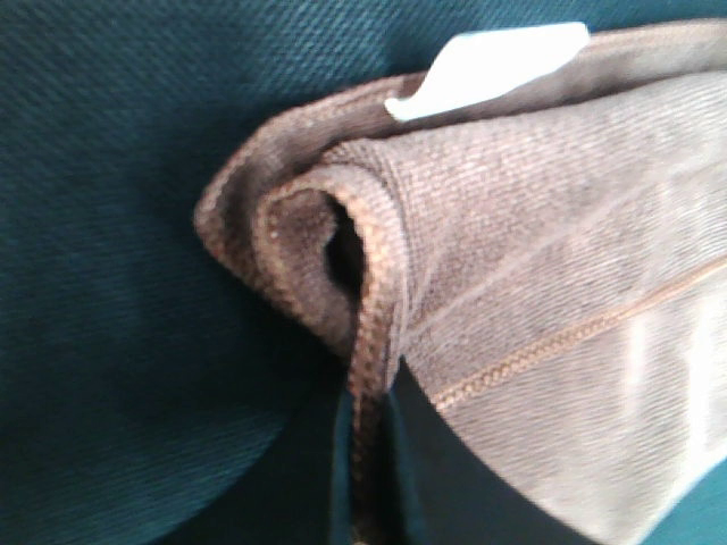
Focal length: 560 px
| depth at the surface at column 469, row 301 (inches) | 5.0 |
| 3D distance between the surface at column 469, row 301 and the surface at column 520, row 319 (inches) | 0.7 |
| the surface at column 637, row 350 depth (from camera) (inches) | 6.3 |
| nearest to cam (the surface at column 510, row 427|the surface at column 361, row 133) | surface at column 361, row 133 |
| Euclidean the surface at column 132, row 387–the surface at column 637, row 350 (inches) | 5.2 |
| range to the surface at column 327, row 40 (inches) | 4.3 |
